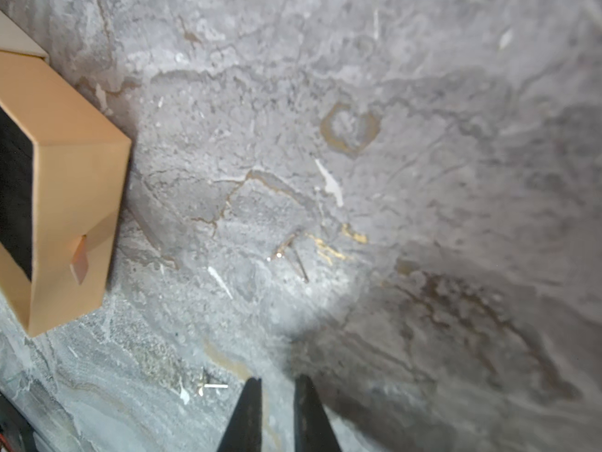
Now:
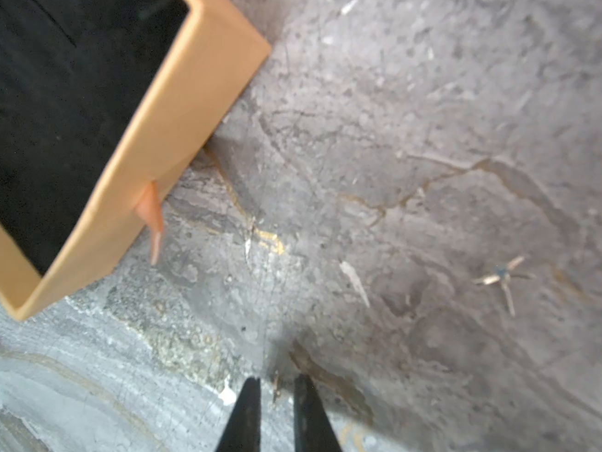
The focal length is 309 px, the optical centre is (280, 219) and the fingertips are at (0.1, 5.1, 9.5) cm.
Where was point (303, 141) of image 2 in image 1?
[166, 189]
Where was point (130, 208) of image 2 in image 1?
[75, 255]
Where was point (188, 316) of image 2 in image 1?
[148, 332]
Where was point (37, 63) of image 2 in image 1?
[30, 184]
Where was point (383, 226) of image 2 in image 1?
[218, 234]
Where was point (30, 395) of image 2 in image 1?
[91, 419]
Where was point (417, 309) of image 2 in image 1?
[257, 293]
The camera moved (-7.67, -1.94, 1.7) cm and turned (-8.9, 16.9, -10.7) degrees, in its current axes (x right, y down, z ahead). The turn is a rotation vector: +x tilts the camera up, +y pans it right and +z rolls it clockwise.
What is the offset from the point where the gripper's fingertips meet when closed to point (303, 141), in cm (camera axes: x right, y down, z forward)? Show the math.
Match in image 1: (166, 189)
Lens distortion: small
Corrected for the turn = (166, 189) rotated by (8.9, -16.9, 10.7) degrees = (54, 94)
Disparity in x = 54 − 303 = -249 px
Pixels from centre = 54 − 280 = -226 px
Depth = (focal length × move right − pixels from centre × move ahead) / disparity = (309 × (-7.67) − (-226) × 1.7) / (-249) = (-2370.03 − (-384.2)) / (-249) = -1985.83 / (-249) = 8.0 cm
Right of the camera = (x − centre x) × depth / focal length = (303 − 280) × 8.0 / 309 = 0.6 cm
Down from the camera = (y − centre y) × depth / focal length = (141 − 219) × 8.0 / 309 = -2.0 cm
From the fingertips = (right, down, depth) − fingertips = (0.6, -2.0, 8.0) − (0.1, 5.1, 9.5) = (0.5, -7.1, -1.5) cm
Between the fingers? no
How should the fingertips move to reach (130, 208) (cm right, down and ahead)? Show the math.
Match in image 1: (75, 255)
Lens distortion: small
Corrected for the turn = (75, 255) rotated by (8.9, -16.9, 10.7) degrees = (-95, 149)
Disparity in x = -95 − 130 = -225 px
Pixels from centre = -95 − 280 = -375 px
Depth = (focal length × move right − pixels from centre × move ahead) / disparity = (309 × (-7.67) − (-375) × 1.7) / (-225) = (-2370.03 − (-637.5)) / (-225) = -1732.53 / (-225) = 7.7 cm
Right of the camera = (x − centre x) × depth / focal length = (130 − 280) × 7.7 / 309 = -3.7 cm
Down from the camera = (y − centre y) × depth / focal length = (208 − 219) × 7.7 / 309 = -0.3 cm
From the fingertips = (right, down, depth) − fingertips = (-3.7, -0.3, 7.7) − (0.1, 5.1, 9.5) = (-3.8, -5.4, -1.8) cm
Between the fingers? no
